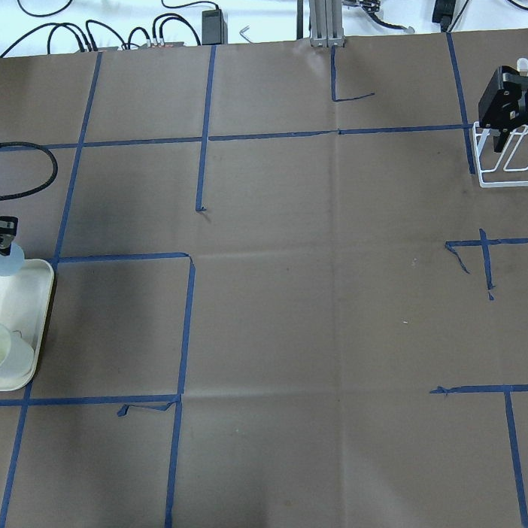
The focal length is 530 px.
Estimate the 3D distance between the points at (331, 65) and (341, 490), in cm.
77.4
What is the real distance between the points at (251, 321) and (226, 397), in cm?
12.3
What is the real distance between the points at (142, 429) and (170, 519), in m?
0.131
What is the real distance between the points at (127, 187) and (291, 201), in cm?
30.3
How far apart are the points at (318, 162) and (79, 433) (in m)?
0.588
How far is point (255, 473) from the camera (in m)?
0.746
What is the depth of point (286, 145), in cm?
97.7
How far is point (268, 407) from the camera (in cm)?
78.2
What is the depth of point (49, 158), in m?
1.004
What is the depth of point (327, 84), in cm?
103.4
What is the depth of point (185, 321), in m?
0.843
